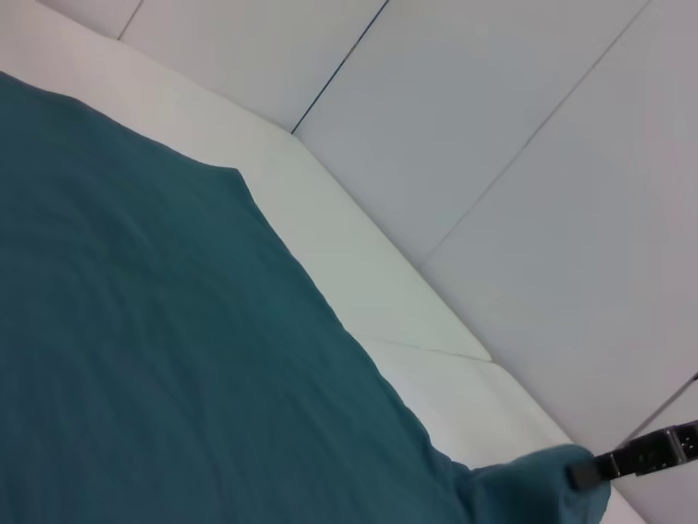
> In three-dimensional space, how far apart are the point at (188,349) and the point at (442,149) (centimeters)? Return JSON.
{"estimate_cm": 70.8}
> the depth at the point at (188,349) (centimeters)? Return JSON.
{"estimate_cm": 42.8}
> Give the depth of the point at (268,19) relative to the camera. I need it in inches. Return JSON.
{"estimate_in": 40.6}
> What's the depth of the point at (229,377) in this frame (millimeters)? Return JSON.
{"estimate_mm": 434}
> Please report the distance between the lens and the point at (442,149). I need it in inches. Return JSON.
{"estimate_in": 41.1}
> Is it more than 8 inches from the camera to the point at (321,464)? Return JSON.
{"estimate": true}
